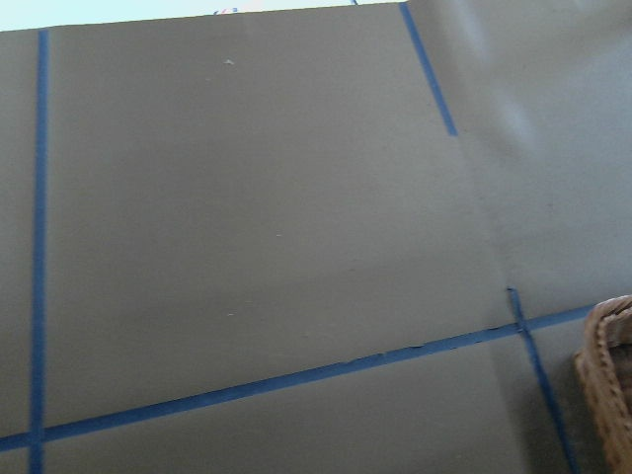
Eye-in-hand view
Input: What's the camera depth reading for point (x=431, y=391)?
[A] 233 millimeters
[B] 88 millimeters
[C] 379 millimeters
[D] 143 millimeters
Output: [C]
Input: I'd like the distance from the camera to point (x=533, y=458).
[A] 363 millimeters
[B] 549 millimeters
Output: [A]
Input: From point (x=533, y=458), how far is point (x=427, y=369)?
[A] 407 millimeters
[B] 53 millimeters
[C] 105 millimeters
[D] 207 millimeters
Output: [C]
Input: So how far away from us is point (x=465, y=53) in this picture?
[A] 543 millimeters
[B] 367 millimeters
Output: [A]
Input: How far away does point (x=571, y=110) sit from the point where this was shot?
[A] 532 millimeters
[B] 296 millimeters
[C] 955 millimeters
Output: [A]
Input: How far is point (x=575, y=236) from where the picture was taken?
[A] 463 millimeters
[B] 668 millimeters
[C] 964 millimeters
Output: [A]
